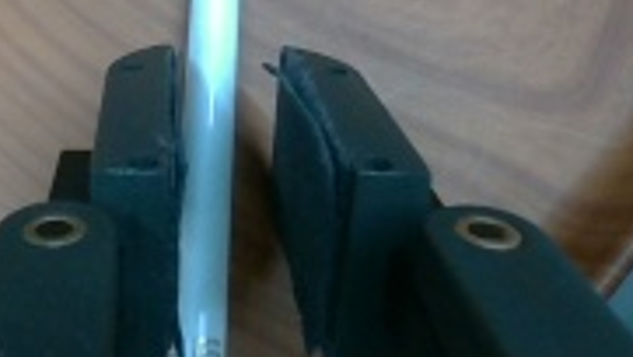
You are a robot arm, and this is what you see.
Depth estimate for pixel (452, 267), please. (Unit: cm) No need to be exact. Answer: 7 centimetres.
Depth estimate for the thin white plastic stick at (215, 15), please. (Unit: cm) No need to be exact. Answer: 11 centimetres.
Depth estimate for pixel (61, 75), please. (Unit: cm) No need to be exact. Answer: 11 centimetres.
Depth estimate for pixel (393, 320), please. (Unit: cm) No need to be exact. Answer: 8 centimetres.
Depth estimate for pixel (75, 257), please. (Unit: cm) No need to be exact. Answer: 6 centimetres.
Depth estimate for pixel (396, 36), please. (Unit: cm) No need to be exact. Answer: 12 centimetres.
